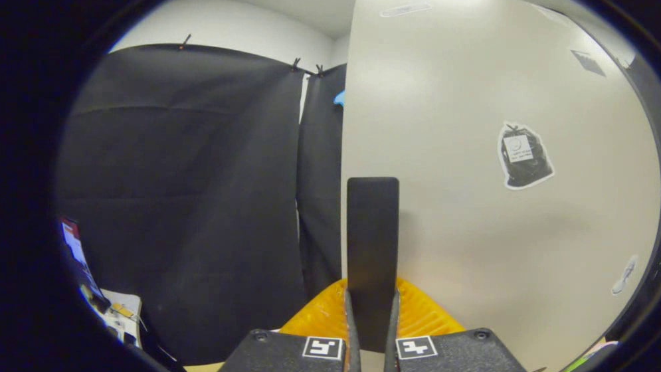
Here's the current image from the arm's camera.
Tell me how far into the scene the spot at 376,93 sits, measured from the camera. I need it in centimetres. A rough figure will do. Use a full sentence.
In camera coordinates, the spot at 376,93 has a depth of 16 cm.

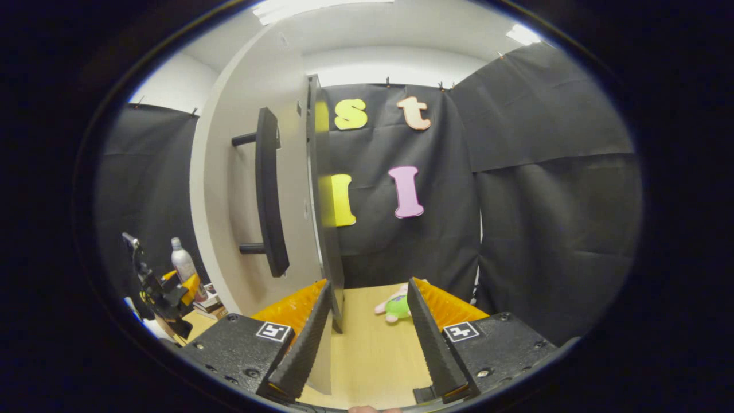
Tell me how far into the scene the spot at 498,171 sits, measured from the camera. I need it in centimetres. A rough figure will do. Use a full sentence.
In camera coordinates, the spot at 498,171 has a depth of 71 cm.

